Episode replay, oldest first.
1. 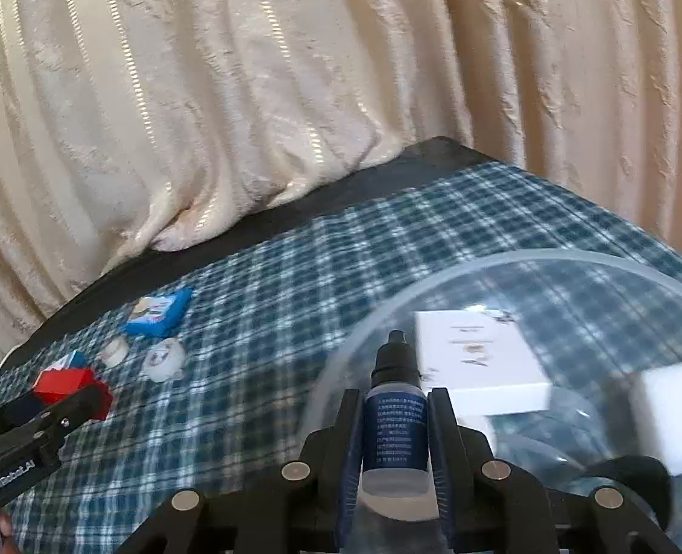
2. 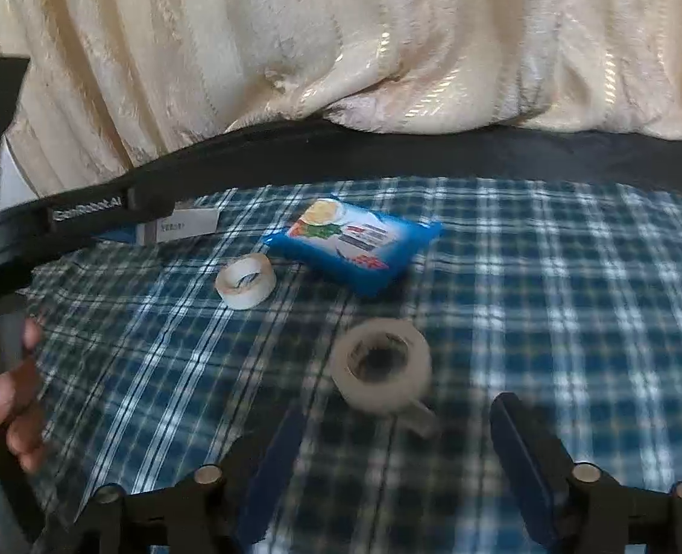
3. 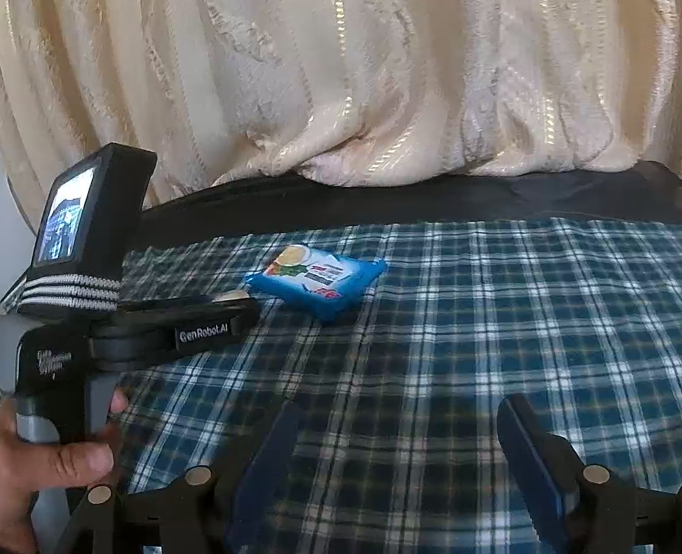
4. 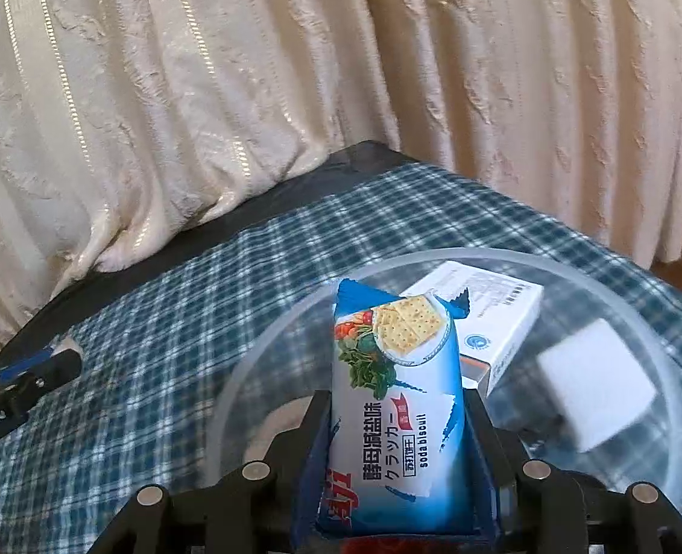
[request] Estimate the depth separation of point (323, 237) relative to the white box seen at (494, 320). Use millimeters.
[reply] Roughly 208 mm
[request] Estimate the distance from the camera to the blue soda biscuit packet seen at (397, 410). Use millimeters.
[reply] Roughly 102 mm
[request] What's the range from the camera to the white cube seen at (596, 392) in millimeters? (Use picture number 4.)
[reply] Roughly 126 mm
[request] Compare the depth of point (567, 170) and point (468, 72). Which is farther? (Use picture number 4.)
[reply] Point (567, 170)
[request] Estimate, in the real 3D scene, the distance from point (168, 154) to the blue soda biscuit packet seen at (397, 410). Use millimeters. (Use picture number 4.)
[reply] Roughly 464 mm
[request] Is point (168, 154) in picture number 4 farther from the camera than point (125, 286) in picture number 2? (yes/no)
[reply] Yes
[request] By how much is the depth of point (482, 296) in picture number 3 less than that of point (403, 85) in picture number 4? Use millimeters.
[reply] 308 mm
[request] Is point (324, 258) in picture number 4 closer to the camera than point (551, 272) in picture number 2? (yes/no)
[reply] No
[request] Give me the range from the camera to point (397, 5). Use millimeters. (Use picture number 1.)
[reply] Roughly 420 mm
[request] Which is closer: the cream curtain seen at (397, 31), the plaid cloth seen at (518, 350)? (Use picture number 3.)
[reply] The plaid cloth
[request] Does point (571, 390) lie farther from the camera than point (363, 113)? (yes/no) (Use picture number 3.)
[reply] No
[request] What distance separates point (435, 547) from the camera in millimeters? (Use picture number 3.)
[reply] Roughly 119 mm
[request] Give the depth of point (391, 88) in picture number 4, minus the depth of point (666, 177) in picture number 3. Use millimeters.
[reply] 225 mm
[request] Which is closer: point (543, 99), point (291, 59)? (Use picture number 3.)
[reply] Point (543, 99)
